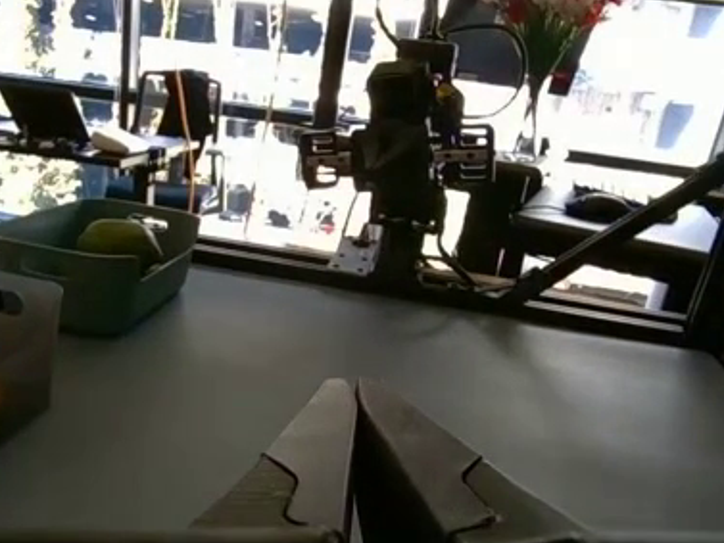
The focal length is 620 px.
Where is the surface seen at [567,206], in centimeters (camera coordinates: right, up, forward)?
(34.9, 11.1, 111.4)

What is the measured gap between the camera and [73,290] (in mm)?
499

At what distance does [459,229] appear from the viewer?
1088 millimetres

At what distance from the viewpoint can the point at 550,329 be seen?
2.363ft

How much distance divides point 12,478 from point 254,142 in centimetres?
296.6

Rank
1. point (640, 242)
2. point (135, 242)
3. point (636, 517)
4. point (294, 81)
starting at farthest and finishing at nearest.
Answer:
point (294, 81) → point (640, 242) → point (135, 242) → point (636, 517)

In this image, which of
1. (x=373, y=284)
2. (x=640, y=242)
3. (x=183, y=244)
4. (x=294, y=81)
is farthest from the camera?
(x=294, y=81)

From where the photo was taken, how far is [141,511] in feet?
1.07

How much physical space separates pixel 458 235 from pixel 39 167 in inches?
113.76

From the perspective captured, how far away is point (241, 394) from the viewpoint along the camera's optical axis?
1.534 ft

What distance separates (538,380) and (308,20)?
287.3cm

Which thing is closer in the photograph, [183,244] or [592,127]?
[183,244]

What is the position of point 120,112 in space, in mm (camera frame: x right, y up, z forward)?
(-1288, 848, 3223)

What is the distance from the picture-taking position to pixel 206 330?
568 mm

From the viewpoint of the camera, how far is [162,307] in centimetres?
60.6

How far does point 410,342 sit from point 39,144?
1.75 m

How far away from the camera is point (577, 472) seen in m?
0.44

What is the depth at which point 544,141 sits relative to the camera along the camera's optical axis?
1.29 meters

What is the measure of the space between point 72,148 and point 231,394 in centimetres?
174.5

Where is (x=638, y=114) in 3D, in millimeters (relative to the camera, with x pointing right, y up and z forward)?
(1314, 752, 3154)

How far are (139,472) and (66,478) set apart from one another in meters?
0.04

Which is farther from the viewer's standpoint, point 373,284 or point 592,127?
point 592,127

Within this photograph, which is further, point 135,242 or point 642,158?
point 642,158
